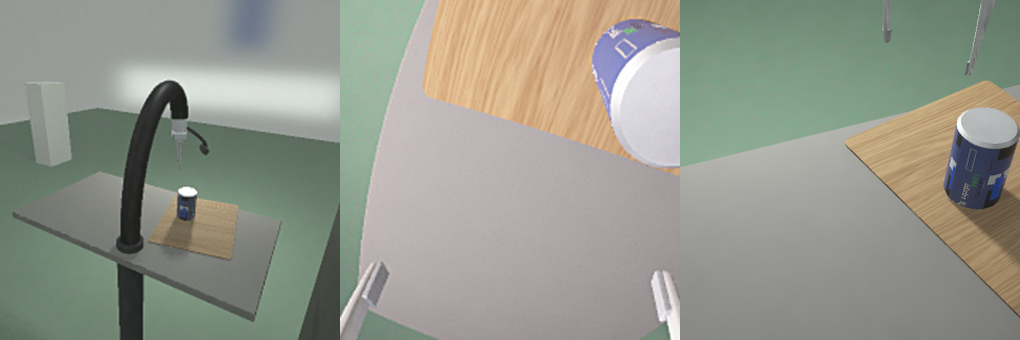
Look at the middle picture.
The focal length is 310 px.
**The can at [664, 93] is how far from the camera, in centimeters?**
Approx. 13.1 centimeters.

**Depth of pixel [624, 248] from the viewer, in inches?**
Approx. 13.5 inches.

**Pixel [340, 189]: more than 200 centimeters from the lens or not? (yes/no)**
No.

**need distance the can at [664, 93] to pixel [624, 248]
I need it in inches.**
Approx. 10.1 inches.

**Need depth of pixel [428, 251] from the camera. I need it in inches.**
Approx. 15.4 inches.

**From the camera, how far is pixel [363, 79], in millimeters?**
Approx. 921 millimeters.

